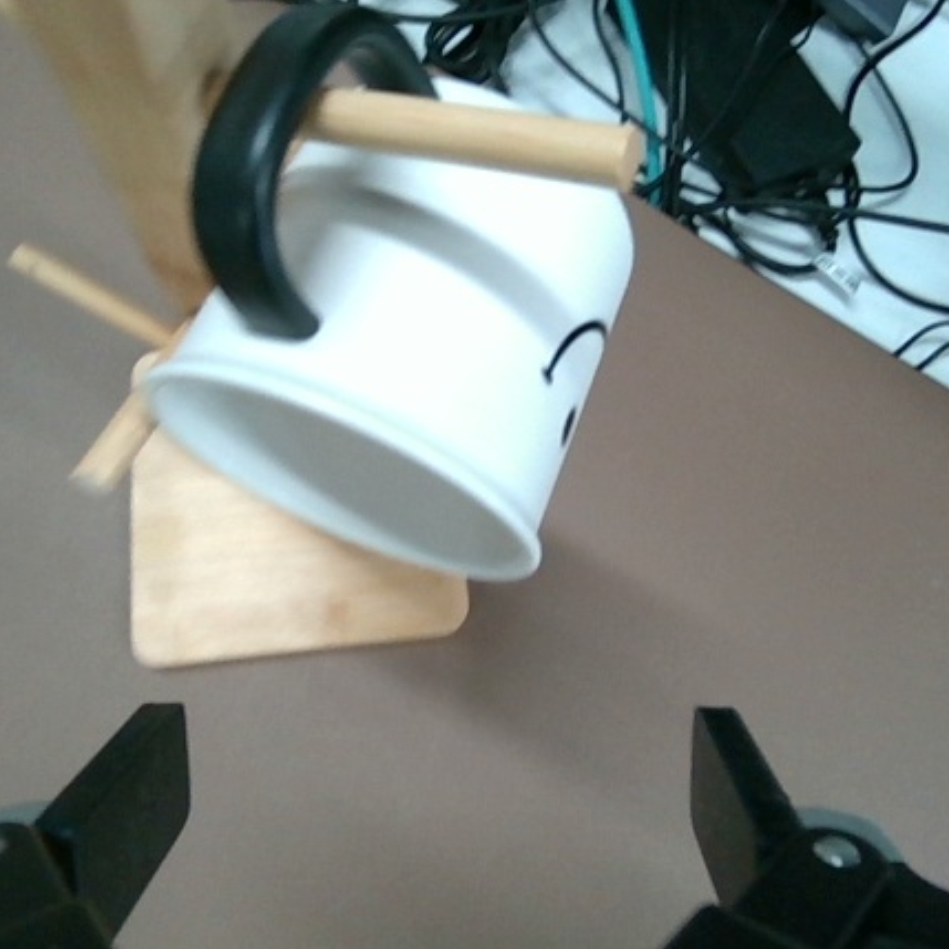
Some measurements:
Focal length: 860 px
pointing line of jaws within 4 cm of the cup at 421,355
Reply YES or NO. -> NO.
